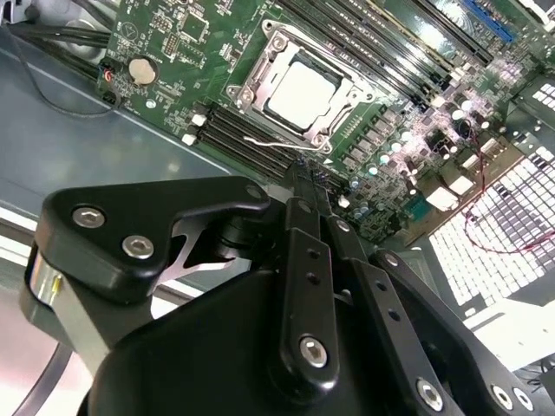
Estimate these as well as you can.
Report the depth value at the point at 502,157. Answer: approximately 10.8 inches
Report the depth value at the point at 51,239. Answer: approximately 2.7 inches
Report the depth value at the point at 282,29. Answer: approximately 9.6 inches
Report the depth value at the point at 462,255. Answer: approximately 10.6 inches
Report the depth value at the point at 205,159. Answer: approximately 12.0 inches
